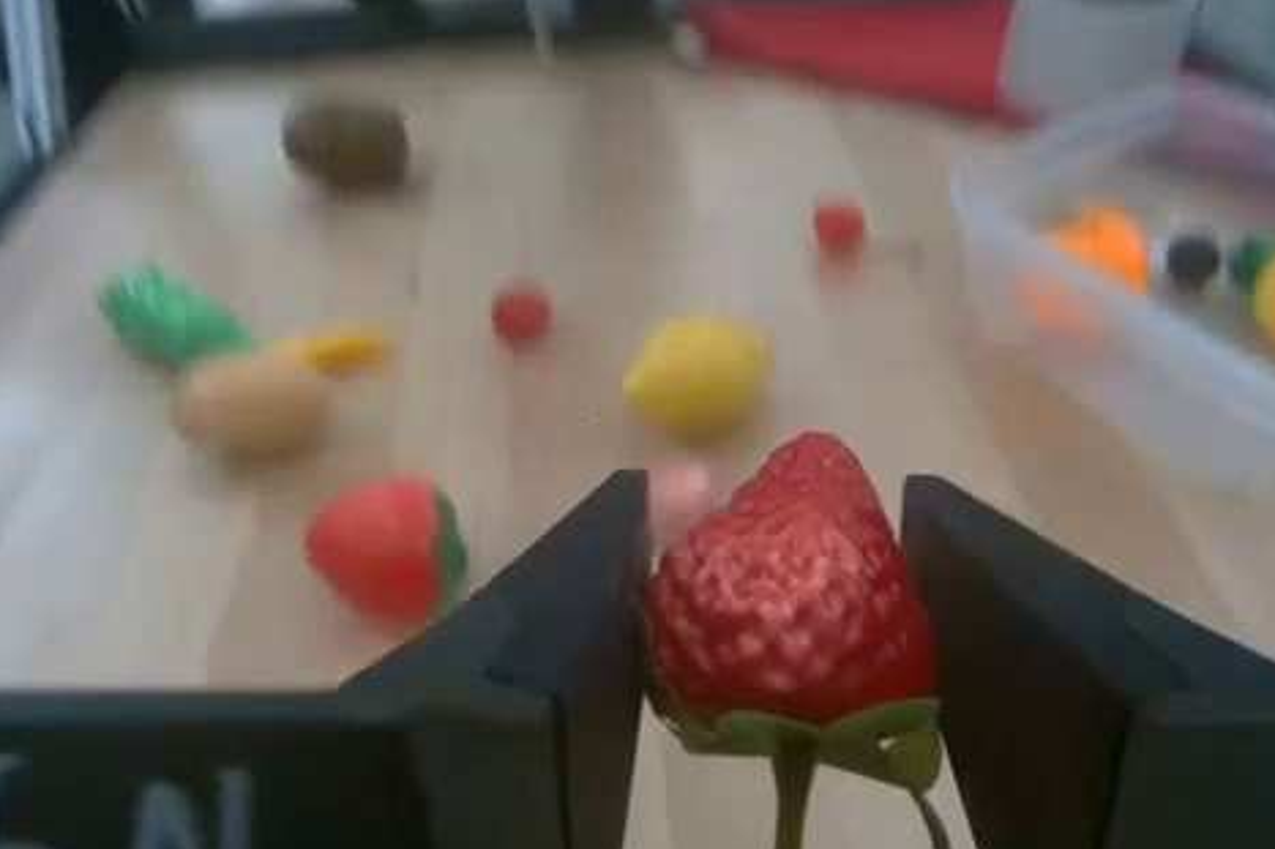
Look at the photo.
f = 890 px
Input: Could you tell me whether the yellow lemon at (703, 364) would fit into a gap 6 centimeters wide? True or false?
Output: true
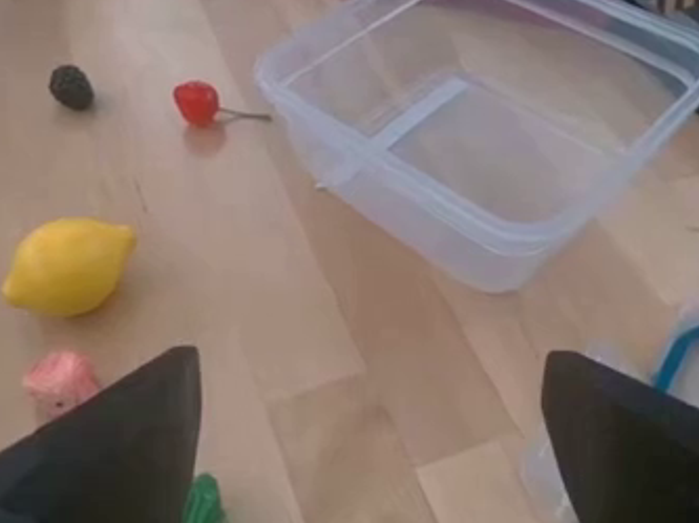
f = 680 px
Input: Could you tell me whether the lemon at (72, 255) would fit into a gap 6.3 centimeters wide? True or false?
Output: true
